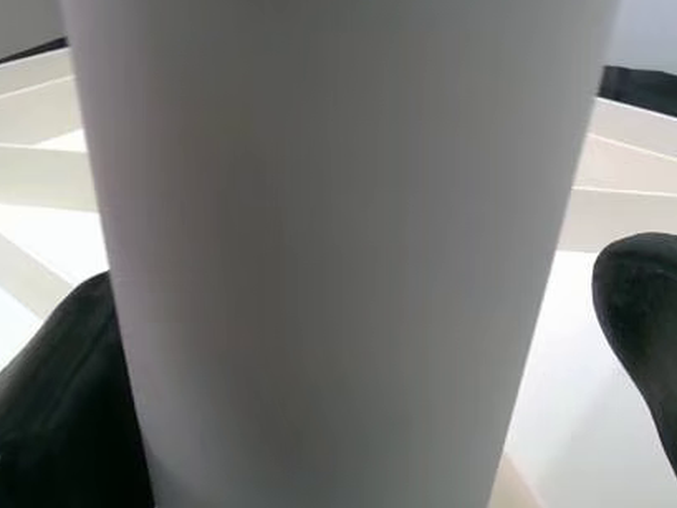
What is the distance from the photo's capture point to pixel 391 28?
4.1 cm

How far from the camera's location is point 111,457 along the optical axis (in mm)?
67

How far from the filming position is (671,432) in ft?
0.258

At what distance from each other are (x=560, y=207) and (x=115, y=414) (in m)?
0.047

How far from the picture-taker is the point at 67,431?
0.206 feet

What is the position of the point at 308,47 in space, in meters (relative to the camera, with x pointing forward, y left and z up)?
(0.042, 0.002, 0.013)

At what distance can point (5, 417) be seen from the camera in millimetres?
63

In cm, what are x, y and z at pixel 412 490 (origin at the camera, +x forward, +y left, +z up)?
(6.1, -0.7, -2.1)

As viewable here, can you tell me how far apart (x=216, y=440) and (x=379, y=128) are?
0.031 meters

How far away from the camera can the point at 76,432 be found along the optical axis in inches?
2.50

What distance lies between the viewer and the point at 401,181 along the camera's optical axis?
47mm

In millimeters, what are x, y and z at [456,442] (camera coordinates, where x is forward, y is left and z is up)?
(60, -11, -17)

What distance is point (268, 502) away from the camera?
0.060 m

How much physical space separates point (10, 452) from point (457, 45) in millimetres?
50

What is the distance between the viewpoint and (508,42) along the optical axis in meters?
0.043
